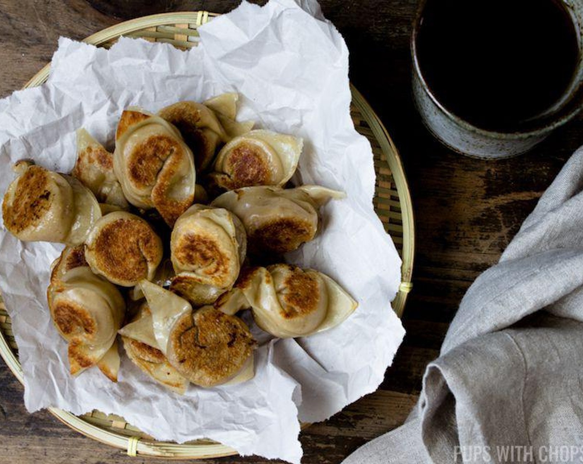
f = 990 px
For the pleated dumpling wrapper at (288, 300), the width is 3.9cm.
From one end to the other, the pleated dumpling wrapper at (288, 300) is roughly 7.3cm.
